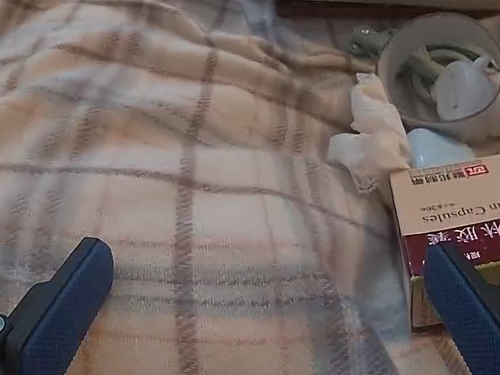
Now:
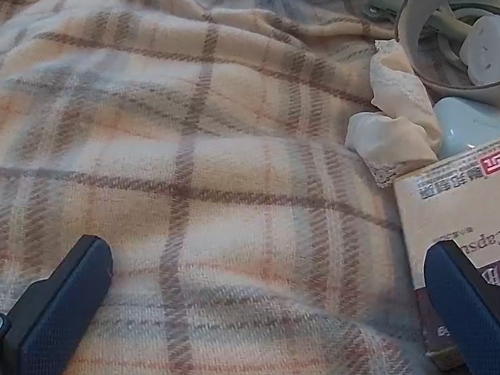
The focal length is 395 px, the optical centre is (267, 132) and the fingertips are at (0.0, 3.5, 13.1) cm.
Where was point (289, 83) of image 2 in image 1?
[278, 106]
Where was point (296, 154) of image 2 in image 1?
[282, 167]
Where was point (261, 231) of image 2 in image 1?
[254, 229]
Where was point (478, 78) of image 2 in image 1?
[445, 114]
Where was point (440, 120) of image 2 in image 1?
[411, 145]
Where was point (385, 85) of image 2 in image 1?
[365, 110]
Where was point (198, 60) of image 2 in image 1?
[199, 80]
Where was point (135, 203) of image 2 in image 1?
[143, 201]
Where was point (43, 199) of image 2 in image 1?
[62, 191]
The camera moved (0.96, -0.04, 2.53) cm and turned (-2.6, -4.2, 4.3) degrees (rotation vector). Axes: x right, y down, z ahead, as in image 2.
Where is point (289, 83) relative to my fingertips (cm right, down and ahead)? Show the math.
Match in image 1: (278, 106)
Lens distortion: too large to triangulate
Depth ≈ 19.9 cm
Right of the camera = (x − centre x) × depth / focal length = (289 − 267) × 19.9 / 395 = 1.1 cm
Down from the camera = (y − centre y) × depth / focal length = (83 − 132) × 19.9 / 395 = -2.5 cm
From the fingertips = (right, down, depth) − fingertips = (1.1, -2.5, 19.9) − (0.0, 3.5, 13.1) = (1.1, -6.0, 6.8) cm
If I closed now, would that point be between the fingertips? no
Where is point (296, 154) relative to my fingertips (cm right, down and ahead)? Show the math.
Match in image 1: (282, 167)
Lens distortion: small
Without the rotation = (282, 167) rotated by (2.6, 4.2, -4.3) degrees = (313, 147)
Shift in x = 313 − 296 = 17 px
Pixels from centre = 313 − 267 = 46 px
Depth = (focal length × move right − pixels from centre × move ahead) / shift = (395 × 0.96 − 46 × 2.53) / 17 = (379.2 − 116.38) / 17 = 262.82 / 17 = 15.5 cm
Right of the camera = (x − centre x) × depth / focal length = (296 − 267) × 15.5 / 395 = 1.1 cm
Down from the camera = (y − centre y) × depth / focal length = (154 − 132) × 15.5 / 395 = 0.9 cm
From the fingertips = (right, down, depth) − fingertips = (1.1, 0.9, 15.5) − (0.0, 3.5, 13.1) = (1.1, -2.6, 2.4) cm
If I closed now, would that point be between the fingertips? no
